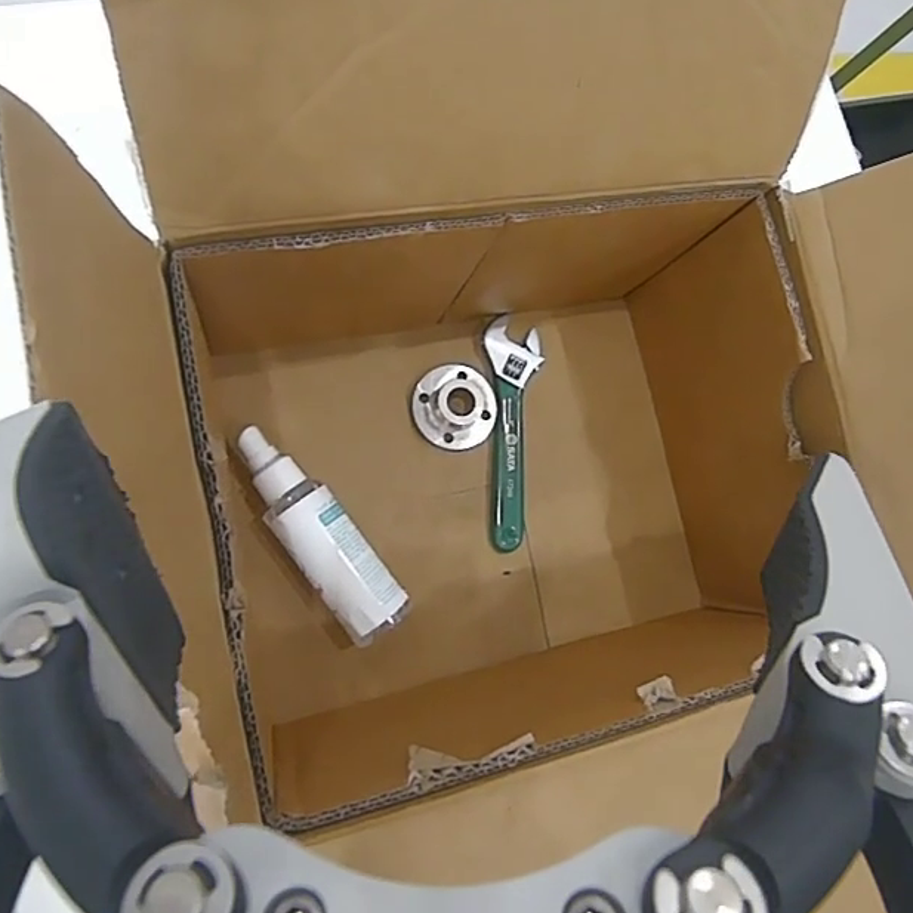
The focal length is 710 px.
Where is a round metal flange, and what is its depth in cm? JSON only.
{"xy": [455, 401], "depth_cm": 43.2}
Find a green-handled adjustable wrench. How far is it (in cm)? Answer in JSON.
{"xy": [514, 363], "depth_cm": 43.8}
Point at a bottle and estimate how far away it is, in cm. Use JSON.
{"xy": [304, 515], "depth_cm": 37.3}
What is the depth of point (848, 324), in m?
0.335
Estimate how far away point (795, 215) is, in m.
0.343
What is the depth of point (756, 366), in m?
0.377
